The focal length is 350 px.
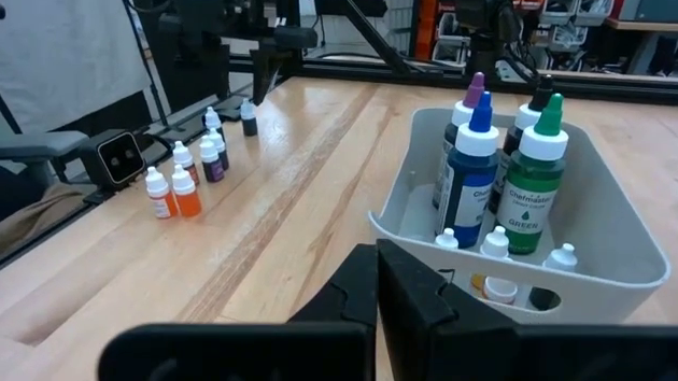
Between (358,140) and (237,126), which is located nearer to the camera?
(358,140)

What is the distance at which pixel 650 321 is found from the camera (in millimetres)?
221

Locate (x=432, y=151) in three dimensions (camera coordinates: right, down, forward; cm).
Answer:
(8.5, -3.6, 32.0)

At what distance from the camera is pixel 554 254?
0.207 metres

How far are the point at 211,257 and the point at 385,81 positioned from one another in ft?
1.652

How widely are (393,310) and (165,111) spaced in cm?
288.1

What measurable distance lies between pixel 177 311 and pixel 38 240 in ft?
0.568

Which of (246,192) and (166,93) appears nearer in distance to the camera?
(246,192)

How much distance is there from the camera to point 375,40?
0.632 meters

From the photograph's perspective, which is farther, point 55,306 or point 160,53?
point 160,53

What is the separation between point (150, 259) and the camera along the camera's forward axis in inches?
10.90

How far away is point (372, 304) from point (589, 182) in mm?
243

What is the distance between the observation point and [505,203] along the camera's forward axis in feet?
0.823

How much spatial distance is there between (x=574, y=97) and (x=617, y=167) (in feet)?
0.808

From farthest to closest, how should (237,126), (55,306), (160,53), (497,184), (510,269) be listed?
(160,53), (237,126), (497,184), (55,306), (510,269)

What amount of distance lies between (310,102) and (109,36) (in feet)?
6.972

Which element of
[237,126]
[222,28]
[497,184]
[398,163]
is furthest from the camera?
[237,126]

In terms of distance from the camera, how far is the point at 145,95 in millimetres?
2381

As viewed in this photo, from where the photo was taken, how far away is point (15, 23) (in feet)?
5.345

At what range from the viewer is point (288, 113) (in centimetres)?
54.2

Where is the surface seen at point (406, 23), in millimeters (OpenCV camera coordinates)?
(464, -1154, 2418)

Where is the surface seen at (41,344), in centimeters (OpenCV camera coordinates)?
(-18.2, 9.5, 21.5)

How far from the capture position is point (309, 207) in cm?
33.3
